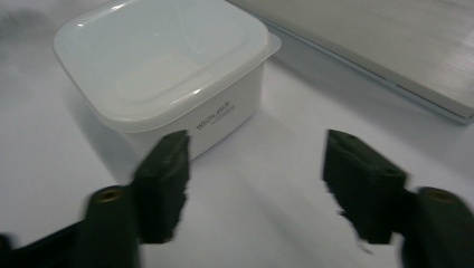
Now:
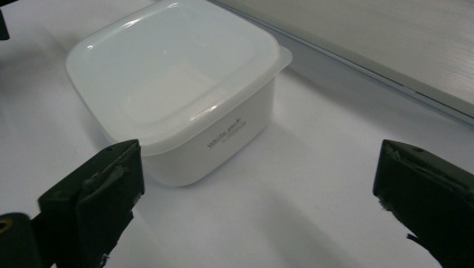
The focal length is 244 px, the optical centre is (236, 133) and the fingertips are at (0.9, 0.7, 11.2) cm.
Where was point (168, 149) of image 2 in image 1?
[157, 126]
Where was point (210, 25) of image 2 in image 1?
[201, 10]
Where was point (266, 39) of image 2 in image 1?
[256, 25]
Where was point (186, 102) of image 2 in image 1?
[176, 83]
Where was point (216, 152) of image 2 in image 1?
[205, 134]
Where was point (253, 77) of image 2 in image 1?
[242, 60]
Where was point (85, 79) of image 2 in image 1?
[74, 57]
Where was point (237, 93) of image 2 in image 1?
[226, 75]
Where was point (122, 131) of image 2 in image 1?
[112, 107]
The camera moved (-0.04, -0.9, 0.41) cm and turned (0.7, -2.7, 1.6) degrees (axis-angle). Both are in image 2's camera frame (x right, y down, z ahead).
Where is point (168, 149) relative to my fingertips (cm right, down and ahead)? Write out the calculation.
Same point in image 1: (157, 126)
Lens distortion: small
With the camera's turn undone = (157, 126) rotated by (-0.7, 2.7, -1.6) degrees = (169, 131)
Disparity in y = 131 - 149 = -18 px
Pixels from centre = 131 - 133 = -2 px
Depth = (focal length * move down - pixels from centre * move ahead) / disparity = (244 * (-0.9) - (-2) * 0.41) / (-18) = (-219.6 - (-0.82)) / (-18) = -218.78 / (-18) = 12.2 cm
Right of the camera = (x - centre x) * depth / focal length = (168 - 236) * 12.2 / 244 = -3.4 cm
Down from the camera = (y - centre y) * depth / focal length = (149 - 133) * 12.2 / 244 = 0.8 cm
Offset = (right, down, depth) - fingertips = (-3.4, 0.8, 12.2) - (0.9, 0.7, 11.2) = (-4.3, 0.1, 1.0) cm
Between the fingers? maybe
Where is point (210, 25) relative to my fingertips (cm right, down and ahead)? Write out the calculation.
Same point in image 1: (201, 10)
Lens distortion: small
With the camera's turn undone = (201, 10) rotated by (-0.7, 2.7, -1.6) degrees = (210, 15)
Disparity in y = 15 - 25 = -10 px
Pixels from centre = 15 - 133 = -118 px
Depth = (focal length * move down - pixels from centre * move ahead) / disparity = (244 * (-0.9) - (-118) * 0.41) / (-10) = (-219.6 - (-48.38)) / (-10) = -171.22 / (-10) = 17.1 cm
Right of the camera = (x - centre x) * depth / focal length = (210 - 236) * 17.1 / 244 = -1.8 cm
Down from the camera = (y - centre y) * depth / focal length = (25 - 133) * 17.1 / 244 = -7.6 cm
Offset = (right, down, depth) - fingertips = (-1.8, -7.6, 17.1) - (0.9, 0.7, 11.2) = (-2.7, -8.3, 5.9) cm
Between the fingers? no
